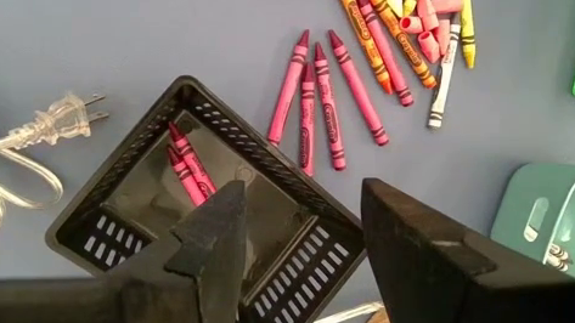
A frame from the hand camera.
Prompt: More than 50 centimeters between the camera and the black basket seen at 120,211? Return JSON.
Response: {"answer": false}

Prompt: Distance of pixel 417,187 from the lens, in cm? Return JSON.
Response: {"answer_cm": 31.8}

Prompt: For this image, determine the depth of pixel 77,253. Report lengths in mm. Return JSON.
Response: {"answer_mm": 201}

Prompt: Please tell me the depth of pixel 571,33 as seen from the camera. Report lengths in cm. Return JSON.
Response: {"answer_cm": 33.7}

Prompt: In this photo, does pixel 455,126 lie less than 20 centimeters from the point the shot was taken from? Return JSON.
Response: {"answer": false}

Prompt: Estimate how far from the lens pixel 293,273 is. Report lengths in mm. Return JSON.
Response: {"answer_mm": 275}

